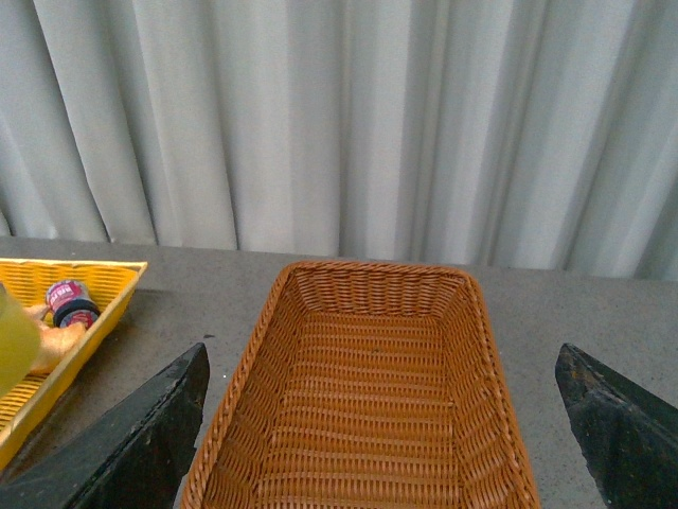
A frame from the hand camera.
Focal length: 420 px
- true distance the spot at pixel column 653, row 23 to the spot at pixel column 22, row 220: 39.0 inches
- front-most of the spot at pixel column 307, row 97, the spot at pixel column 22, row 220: the spot at pixel column 307, row 97
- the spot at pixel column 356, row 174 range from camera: 25.5 inches
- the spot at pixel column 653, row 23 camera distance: 20.4 inches
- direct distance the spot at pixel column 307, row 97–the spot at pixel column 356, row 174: 5.5 inches
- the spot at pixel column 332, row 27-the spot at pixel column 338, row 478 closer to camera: the spot at pixel column 338, row 478
